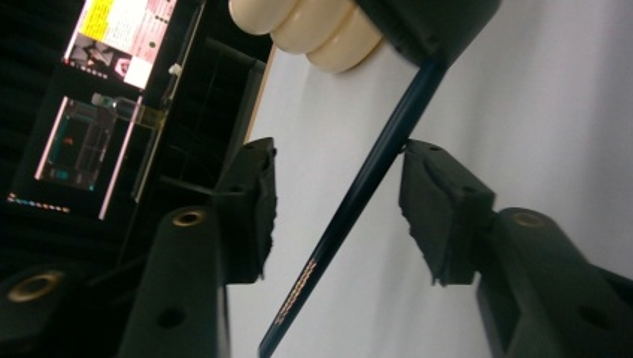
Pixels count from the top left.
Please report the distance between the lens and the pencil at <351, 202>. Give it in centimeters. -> ~9.2 centimeters
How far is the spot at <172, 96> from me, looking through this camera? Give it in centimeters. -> ~123.4 centimeters
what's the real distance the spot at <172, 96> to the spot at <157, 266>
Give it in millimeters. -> ~1326 millimeters
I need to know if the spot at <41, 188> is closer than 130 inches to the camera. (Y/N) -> Y
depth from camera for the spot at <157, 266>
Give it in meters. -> ~0.062 meters
